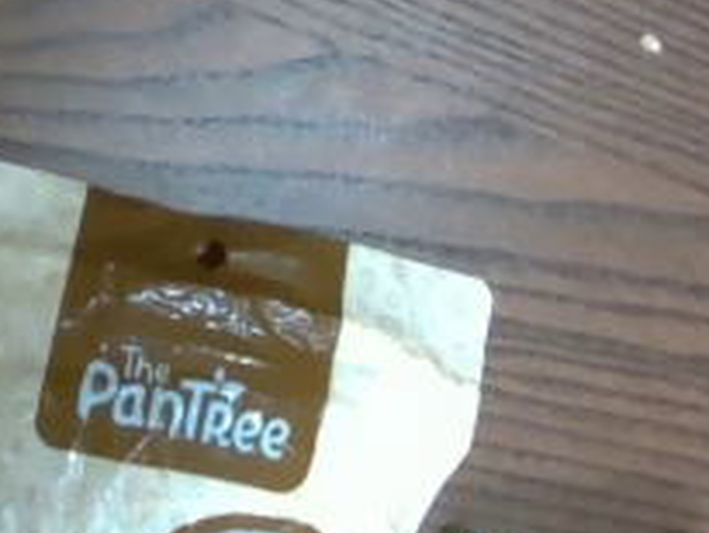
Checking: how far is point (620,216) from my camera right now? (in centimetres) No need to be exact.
33
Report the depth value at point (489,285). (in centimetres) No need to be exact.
32
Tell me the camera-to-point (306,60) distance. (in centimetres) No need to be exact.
30
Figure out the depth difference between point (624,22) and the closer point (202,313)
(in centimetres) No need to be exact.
5
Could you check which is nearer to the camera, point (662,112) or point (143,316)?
point (143,316)
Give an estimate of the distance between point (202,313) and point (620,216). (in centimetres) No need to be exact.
13
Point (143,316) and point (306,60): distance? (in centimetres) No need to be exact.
8
